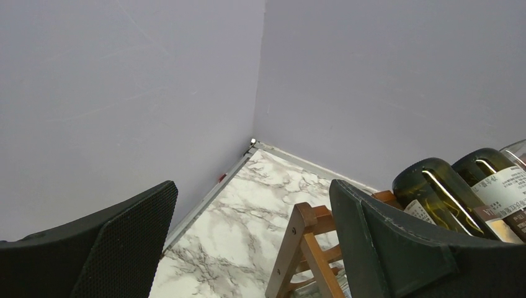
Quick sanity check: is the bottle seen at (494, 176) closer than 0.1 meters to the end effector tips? no
